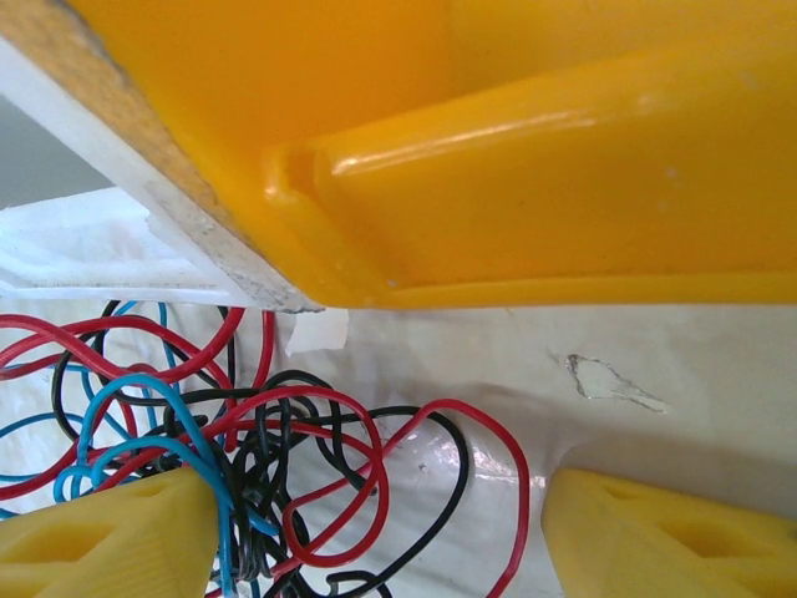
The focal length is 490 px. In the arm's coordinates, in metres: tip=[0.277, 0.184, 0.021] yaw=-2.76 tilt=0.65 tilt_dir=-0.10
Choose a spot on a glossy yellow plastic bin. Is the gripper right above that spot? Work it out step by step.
Glossy yellow plastic bin: at (411, 152)
Where the gripper would land: (438, 459)
Gap right in the picture ≈ 0.025 m, ignoring height (the point only appears left of the landing spot because of the viewpoint)
Gap up in the picture ≈ 0.056 m
Picture right, in the arm's axes = (cos(yaw), sin(yaw)) = (cos(-2.76), sin(-2.76)) = (-0.928, -0.372)
Picture up, in the arm's axes = (-sin(yaw), cos(yaw)) = (0.372, -0.928)
Move = gap right * picture right + gap up * picture up = 0.025 * (-0.928, -0.372) + 0.056 * (0.372, -0.928) = (-0.002, -0.061) m
Target = tip + move = (0.277, 0.184) + (-0.002, -0.061) = (0.275, 0.123) m
Length of the move = sqrt((-0.002)^2 + (-0.061)^2) = 0.061 m
Lined up (within 0.02 m)? 0.061 >= 0.02, so no
